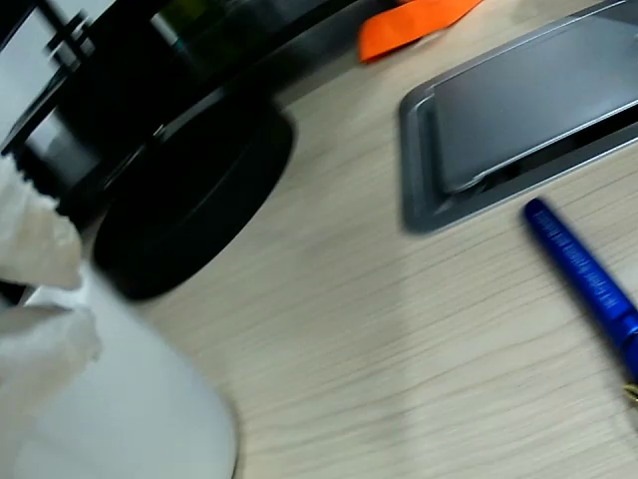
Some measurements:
[request] Estimate how far from the lens the blurred mug located at 110,398 is.
[reply] 15.9 cm.
[request] Is the pen located at 584,274 more than 20 cm from where the picture was taken? Answer yes or no.
[reply] No.
[request] I'd like the distance from the camera to the orange strip located at 420,20.
[reply] 34.5 cm.
[request] What is the Euclidean distance between the blurred mug located at 110,398 and the grey recessed tray located at 517,110?
[reply] 19.5 cm.
[request] Does the gap between the lens and the spot at pixel 455,171 exceed 50 cm? Answer yes or no.
[reply] No.
[request] Tell me the distance from the camera to the spot at pixel 549,447.
[reply] 14.0 cm.
[request] Under 52 cm from the camera, the grey recessed tray located at 517,110? Answer yes or no.
[reply] Yes.
